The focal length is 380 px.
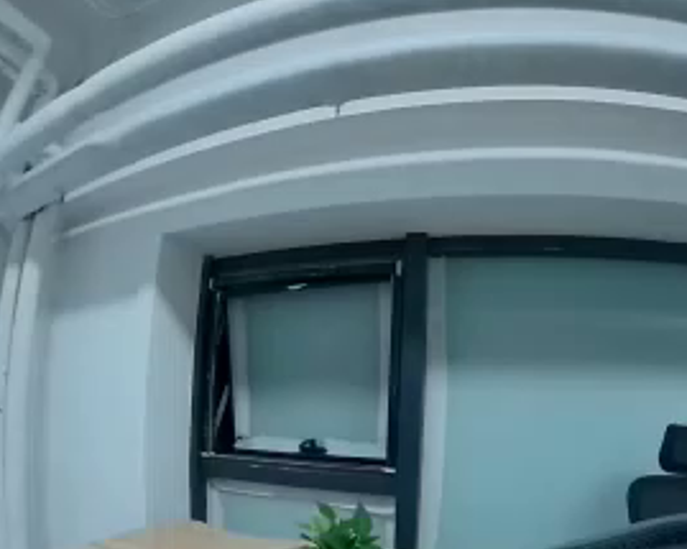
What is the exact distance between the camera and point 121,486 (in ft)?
4.12

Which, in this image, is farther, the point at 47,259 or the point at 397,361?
the point at 47,259

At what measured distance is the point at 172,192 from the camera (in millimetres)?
1633

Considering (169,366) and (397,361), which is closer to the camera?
(397,361)

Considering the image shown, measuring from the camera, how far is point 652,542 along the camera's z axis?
0.344ft

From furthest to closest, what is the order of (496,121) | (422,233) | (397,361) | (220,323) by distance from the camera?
(220,323) → (422,233) → (397,361) → (496,121)

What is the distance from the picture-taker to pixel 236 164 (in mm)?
1471

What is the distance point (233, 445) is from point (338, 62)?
1.52m

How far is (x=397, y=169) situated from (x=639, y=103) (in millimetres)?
747

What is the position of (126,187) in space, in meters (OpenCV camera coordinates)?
(-0.898, -0.402, 1.621)

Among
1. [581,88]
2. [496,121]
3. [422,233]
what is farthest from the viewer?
[422,233]

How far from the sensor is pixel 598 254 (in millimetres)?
1277

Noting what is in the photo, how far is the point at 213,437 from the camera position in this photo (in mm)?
1527

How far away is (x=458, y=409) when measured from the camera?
1.28 metres

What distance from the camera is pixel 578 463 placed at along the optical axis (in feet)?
3.52

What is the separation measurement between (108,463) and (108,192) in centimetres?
113.0

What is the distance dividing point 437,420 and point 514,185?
0.83 m

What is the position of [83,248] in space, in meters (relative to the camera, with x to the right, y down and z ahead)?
(-1.226, -0.189, 1.767)

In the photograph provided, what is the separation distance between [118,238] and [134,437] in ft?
2.81

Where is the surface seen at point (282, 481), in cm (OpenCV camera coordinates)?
(-25.8, 77.6, 133.8)

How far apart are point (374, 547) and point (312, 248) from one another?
118.5 centimetres

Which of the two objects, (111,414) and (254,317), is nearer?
(111,414)

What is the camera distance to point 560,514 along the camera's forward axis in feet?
3.36
